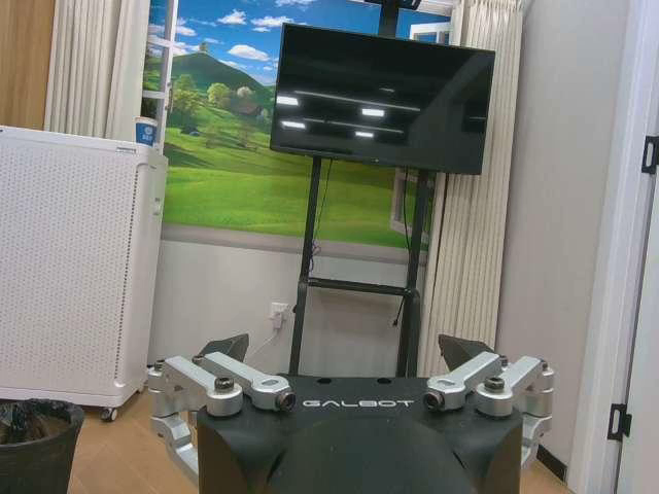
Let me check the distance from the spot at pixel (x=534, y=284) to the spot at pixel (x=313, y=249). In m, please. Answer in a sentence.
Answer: The direct distance between the spot at pixel (x=534, y=284) and the spot at pixel (x=313, y=249) works out to 1.02 m.
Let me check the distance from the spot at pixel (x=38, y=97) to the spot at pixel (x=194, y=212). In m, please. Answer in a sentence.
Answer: The direct distance between the spot at pixel (x=38, y=97) and the spot at pixel (x=194, y=212) works out to 0.80 m.
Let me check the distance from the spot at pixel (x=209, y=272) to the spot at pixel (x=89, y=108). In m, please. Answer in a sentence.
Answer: The direct distance between the spot at pixel (x=209, y=272) and the spot at pixel (x=89, y=108) works out to 0.91 m.
